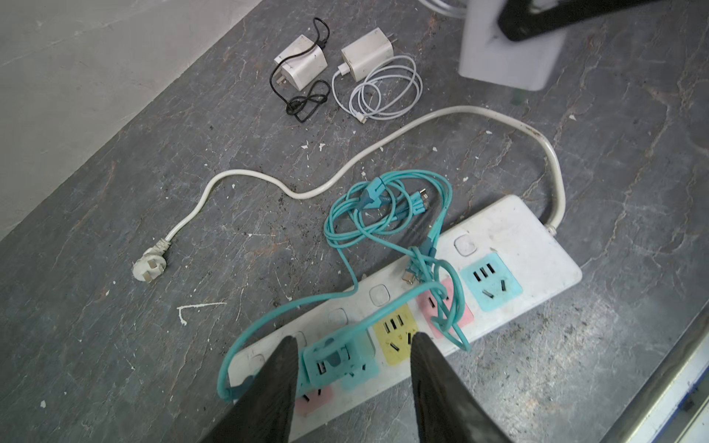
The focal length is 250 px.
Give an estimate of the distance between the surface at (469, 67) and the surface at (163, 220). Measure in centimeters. 41.0
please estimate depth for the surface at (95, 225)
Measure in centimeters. 38.8
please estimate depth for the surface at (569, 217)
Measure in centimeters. 22.5
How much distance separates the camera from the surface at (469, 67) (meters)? 0.150
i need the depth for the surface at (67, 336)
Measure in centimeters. 32.8
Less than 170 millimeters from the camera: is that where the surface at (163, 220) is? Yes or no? No
